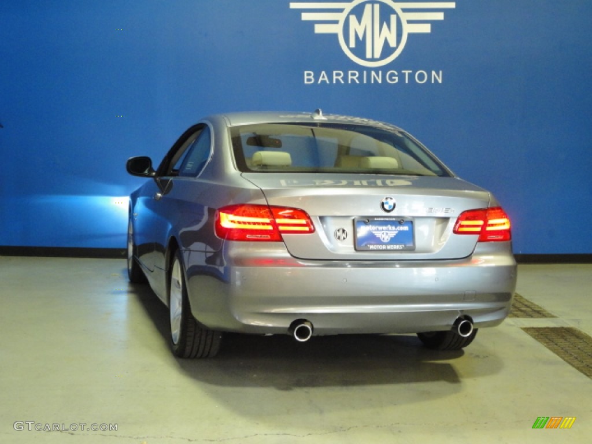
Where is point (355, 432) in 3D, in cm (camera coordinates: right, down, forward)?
(24, 85, 310)

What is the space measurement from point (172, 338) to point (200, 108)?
4.48 meters

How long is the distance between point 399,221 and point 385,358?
1.12 m

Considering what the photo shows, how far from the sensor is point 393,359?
4.29 m

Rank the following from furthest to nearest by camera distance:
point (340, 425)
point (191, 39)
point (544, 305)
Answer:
point (191, 39) → point (544, 305) → point (340, 425)

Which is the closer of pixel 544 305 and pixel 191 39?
pixel 544 305

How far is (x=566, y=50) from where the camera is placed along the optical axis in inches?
326

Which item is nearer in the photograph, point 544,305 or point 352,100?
point 544,305

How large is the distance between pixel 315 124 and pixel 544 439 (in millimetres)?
2107

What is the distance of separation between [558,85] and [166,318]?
17.3ft

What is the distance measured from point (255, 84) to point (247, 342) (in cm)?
432

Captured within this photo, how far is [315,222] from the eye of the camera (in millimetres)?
3398

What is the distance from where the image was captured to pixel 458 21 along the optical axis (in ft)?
27.2

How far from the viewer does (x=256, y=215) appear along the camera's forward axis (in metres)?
3.40

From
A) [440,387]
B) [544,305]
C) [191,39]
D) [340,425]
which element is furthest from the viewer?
[191,39]

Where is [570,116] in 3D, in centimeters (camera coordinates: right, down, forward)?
(297, -114, 835)

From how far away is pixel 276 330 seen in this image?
3447 mm

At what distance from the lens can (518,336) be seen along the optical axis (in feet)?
16.3

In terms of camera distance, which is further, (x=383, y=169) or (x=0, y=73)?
(x=0, y=73)

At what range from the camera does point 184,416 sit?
3.26 metres

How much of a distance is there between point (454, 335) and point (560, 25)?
16.9 ft

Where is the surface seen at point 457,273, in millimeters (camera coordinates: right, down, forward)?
(739, 237, 3533)

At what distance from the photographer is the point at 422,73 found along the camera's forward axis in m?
8.34
